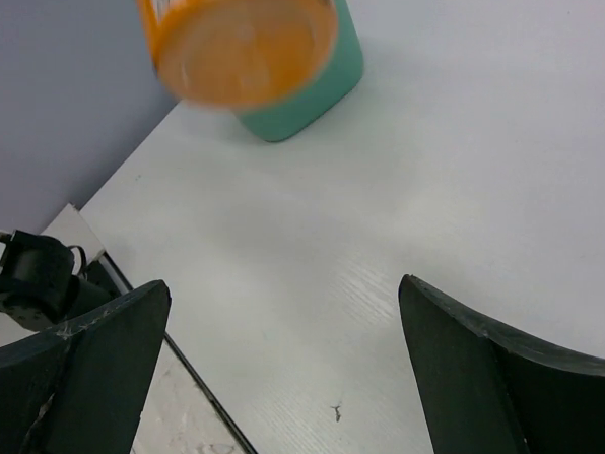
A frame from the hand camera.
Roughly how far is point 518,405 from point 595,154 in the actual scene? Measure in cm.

35.4 centimeters

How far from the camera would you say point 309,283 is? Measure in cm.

39.8 centimeters

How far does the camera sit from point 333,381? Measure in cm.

33.7 centimeters

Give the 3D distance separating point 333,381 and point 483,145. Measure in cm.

26.3 centimeters

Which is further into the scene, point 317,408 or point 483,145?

Point 483,145

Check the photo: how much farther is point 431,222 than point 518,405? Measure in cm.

30.5 centimeters

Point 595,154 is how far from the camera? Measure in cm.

33.9 centimeters

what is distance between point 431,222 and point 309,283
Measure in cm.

13.1 centimeters

